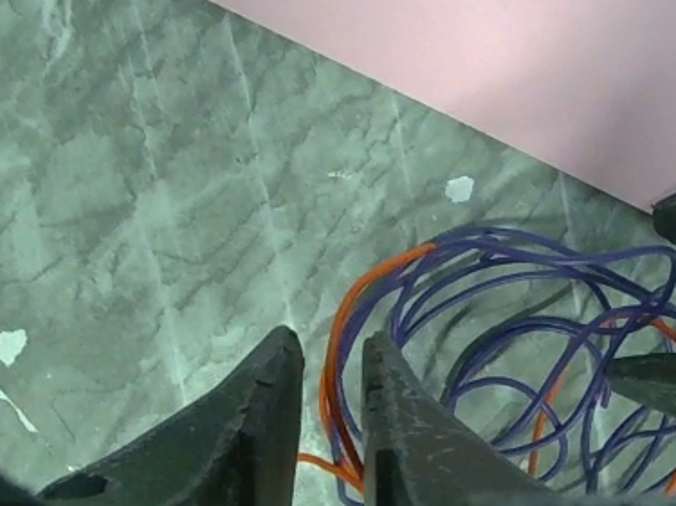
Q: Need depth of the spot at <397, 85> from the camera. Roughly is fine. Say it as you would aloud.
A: One hundred eighty-three millimetres.
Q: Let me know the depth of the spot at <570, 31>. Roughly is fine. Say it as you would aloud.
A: One hundred eighty-nine millimetres.
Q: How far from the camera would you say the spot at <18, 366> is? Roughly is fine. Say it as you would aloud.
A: One hundred eighty-one millimetres.
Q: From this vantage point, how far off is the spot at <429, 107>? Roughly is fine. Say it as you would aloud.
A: One hundred eighty-seven millimetres.
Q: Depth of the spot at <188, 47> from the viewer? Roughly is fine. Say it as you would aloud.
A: One hundred seventy-four millimetres.
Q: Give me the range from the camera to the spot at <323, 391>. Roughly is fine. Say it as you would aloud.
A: One hundred ninety-six millimetres.
